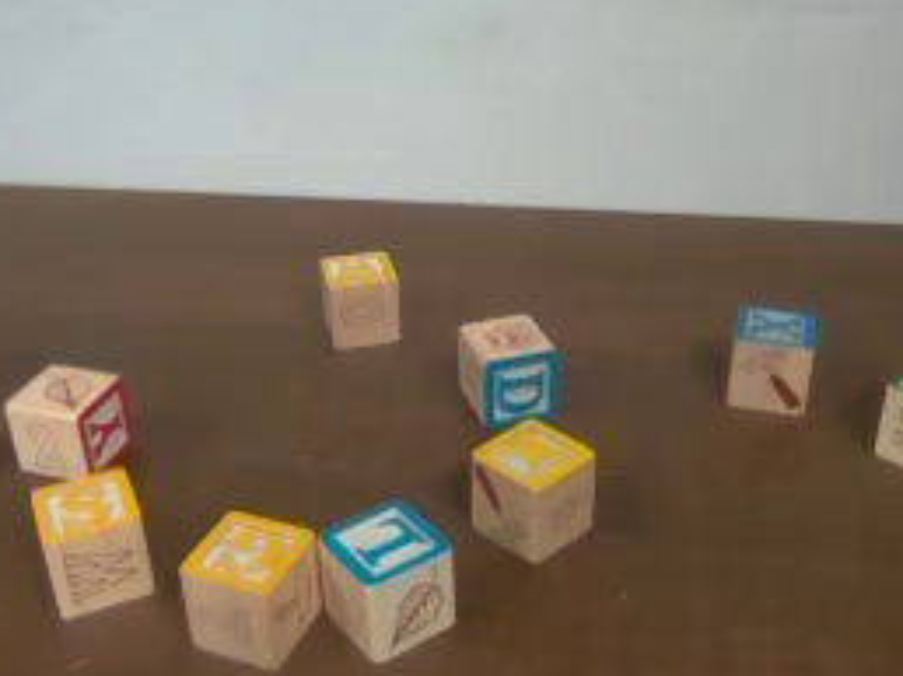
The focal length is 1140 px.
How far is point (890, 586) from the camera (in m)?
0.362
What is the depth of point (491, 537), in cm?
38.6
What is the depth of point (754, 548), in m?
0.379
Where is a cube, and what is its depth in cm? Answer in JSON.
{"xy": [383, 555], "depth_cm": 33.4}
